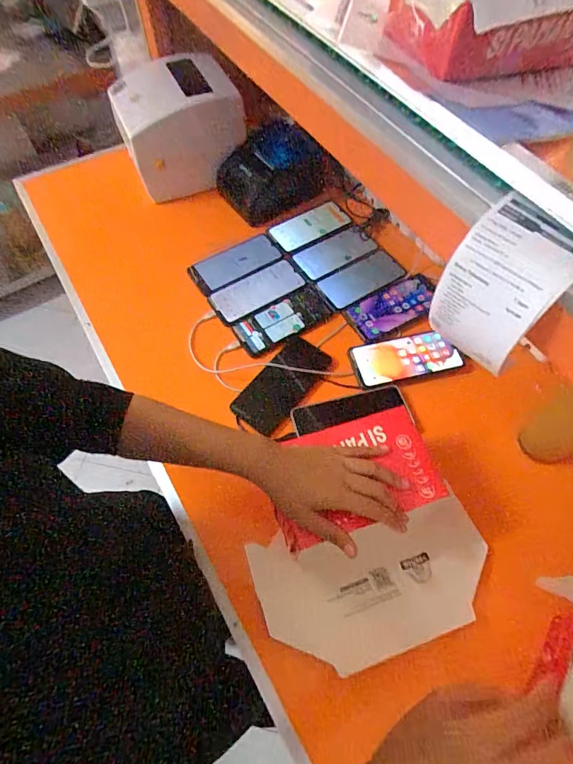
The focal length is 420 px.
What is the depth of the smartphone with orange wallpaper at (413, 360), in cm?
66.1
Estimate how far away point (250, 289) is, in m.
0.728
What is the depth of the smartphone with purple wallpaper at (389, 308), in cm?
71.0
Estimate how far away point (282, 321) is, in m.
0.696
